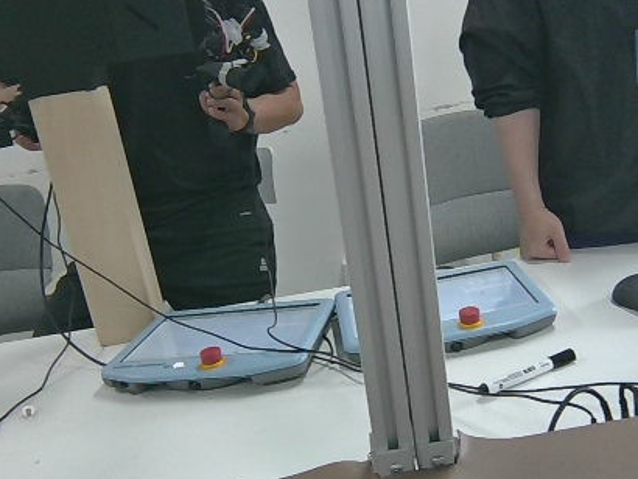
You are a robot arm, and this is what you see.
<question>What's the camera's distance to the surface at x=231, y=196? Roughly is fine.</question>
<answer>around 61in</answer>
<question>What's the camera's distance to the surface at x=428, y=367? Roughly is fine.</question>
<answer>around 21in</answer>
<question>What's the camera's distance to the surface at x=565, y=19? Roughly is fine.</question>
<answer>around 46in</answer>
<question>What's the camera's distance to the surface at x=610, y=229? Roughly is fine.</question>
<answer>around 48in</answer>
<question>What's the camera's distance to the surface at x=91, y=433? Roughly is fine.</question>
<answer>around 36in</answer>
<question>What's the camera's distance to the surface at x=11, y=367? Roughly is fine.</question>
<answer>around 46in</answer>
